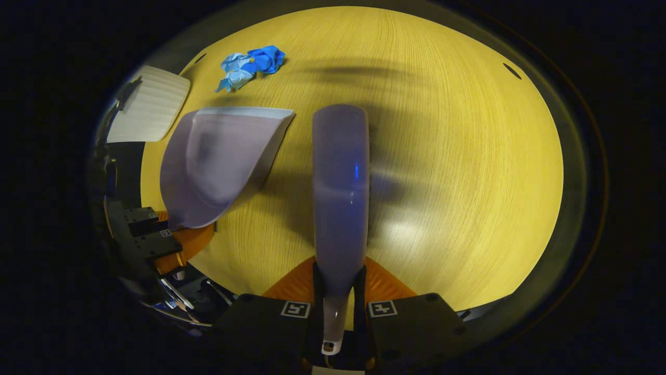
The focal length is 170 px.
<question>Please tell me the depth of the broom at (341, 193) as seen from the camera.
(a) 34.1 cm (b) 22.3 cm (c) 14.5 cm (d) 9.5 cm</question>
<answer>d</answer>
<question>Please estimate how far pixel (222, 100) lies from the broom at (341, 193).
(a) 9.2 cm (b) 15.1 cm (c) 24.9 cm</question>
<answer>c</answer>
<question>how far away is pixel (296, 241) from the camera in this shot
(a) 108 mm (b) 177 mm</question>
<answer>b</answer>
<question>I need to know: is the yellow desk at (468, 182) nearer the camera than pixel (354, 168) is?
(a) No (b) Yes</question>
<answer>a</answer>
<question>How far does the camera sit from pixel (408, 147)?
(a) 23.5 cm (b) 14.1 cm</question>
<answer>b</answer>
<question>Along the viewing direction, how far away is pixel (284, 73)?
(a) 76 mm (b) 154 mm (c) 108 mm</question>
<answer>b</answer>
